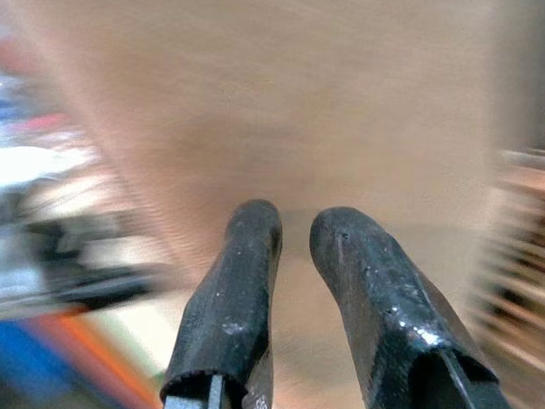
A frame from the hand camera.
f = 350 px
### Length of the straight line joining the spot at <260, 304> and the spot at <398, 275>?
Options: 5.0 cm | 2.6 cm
2.6 cm

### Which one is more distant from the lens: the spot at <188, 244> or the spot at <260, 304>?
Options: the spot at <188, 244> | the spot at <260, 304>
the spot at <188, 244>

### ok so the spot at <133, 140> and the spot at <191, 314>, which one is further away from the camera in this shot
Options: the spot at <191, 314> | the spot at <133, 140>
the spot at <133, 140>

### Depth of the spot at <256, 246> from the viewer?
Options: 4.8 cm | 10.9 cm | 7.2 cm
7.2 cm

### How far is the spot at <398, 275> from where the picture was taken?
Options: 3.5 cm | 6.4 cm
6.4 cm

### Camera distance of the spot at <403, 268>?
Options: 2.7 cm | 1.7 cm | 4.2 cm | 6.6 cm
6.6 cm

